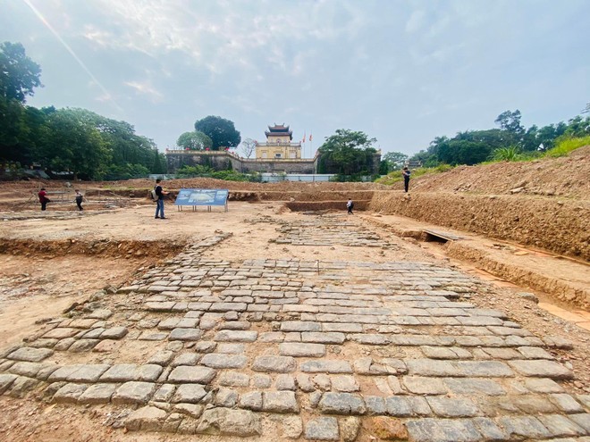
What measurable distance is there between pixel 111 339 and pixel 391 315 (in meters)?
2.85

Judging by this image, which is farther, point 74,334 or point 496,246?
point 496,246

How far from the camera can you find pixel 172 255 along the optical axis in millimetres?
5465

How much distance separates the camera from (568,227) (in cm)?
471

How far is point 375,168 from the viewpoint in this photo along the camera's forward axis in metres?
38.4

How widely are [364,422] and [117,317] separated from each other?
105 inches

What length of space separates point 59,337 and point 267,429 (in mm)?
2243

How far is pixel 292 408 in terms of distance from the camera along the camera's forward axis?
159 cm

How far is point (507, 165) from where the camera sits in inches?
399

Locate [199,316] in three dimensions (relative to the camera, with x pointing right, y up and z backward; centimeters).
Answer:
(-106, -106, -269)

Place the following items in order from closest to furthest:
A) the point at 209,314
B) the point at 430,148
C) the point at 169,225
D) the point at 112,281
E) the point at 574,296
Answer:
the point at 209,314 < the point at 574,296 < the point at 112,281 < the point at 169,225 < the point at 430,148

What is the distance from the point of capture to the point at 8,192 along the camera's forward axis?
16516 mm

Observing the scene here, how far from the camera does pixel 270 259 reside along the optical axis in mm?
4785

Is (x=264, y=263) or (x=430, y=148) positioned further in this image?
(x=430, y=148)

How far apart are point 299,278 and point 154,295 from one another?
2.04m

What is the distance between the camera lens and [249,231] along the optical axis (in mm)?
7656

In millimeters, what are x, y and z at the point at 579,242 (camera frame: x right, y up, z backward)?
(5233, -394, -4453)

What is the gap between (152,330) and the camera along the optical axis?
2447 mm

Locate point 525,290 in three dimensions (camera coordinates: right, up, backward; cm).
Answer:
(349, -106, -368)

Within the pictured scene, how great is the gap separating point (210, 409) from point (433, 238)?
7.76 m

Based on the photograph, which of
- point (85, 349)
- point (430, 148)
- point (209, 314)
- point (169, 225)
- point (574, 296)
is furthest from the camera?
point (430, 148)

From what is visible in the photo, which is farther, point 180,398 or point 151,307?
point 151,307

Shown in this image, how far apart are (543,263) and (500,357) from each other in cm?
340
